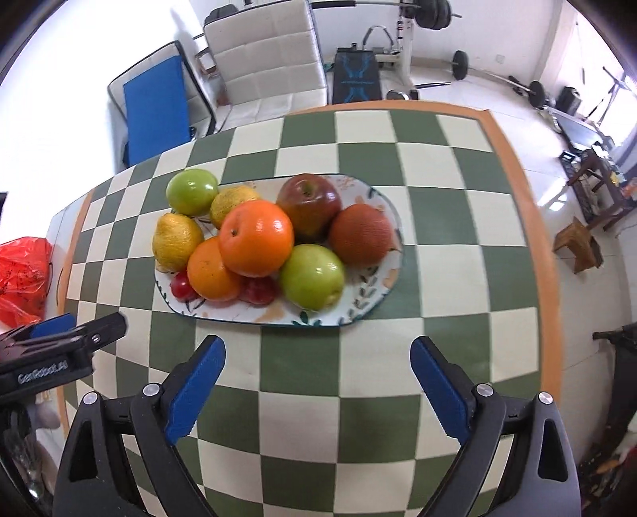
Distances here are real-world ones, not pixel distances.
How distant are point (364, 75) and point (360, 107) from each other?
4.117 feet

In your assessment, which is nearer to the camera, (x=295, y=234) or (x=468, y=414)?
(x=468, y=414)

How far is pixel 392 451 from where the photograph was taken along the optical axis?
0.184m

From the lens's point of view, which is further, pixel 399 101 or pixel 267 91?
pixel 267 91

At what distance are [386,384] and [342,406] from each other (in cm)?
4.6

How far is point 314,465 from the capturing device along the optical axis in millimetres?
189

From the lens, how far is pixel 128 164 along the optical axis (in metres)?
0.781

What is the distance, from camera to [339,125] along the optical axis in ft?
1.000

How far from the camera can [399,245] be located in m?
0.214

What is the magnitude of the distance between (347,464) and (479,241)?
0.903 feet

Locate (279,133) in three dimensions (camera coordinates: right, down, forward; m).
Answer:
(-0.055, -0.200, 0.316)

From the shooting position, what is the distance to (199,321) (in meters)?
0.250

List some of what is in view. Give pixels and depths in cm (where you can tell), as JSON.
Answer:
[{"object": "brown round fruit", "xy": [361, 235], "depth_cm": 19.1}, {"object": "wooden stool", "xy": [579, 247]}, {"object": "red apple", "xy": [309, 207], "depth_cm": 20.0}, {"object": "lemon", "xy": [176, 241], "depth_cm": 21.2}, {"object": "flowered plate", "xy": [358, 306], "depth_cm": 21.0}]

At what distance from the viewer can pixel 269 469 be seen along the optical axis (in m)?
0.192

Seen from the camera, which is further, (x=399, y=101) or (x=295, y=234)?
(x=399, y=101)

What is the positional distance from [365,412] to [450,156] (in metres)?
0.321

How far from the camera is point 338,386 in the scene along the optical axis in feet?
0.697

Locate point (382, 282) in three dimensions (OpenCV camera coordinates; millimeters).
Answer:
(58, 12, 212)
